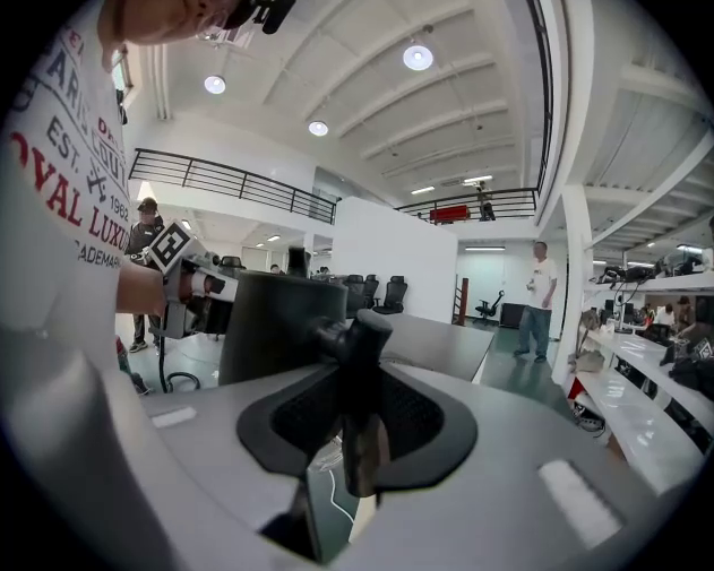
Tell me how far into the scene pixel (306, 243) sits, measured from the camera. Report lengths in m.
4.91 metres

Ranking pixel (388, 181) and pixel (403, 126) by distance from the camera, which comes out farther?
pixel (388, 181)

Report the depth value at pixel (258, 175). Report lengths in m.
3.72 metres

